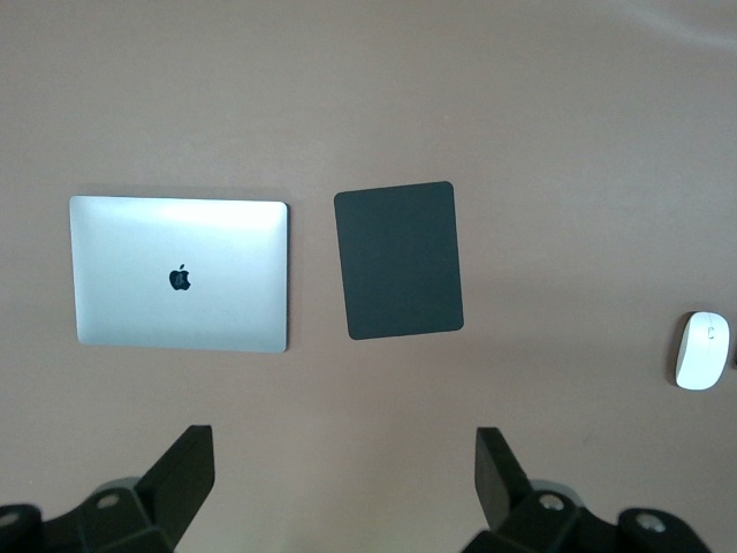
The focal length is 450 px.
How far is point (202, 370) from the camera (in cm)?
64.6
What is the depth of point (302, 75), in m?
0.594
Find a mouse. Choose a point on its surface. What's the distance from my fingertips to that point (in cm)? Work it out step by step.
Where the fingertips would meet: pixel (344, 450), depth: about 16.4 cm
Mouse: pixel (703, 349), depth: about 61.3 cm
Forward = object depth - fingertip depth = 61.3 - 16.4 = 44.9 cm
Right of the fingertips: about 46.9 cm
Down from the fingertips: about 3.2 cm
Total distance = sqrt(forward^2 + right^2 + down^2) = sqrt(44.9^2 + 46.9^2 + 3.2^2) = 65.0 cm
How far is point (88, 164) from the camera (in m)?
0.611
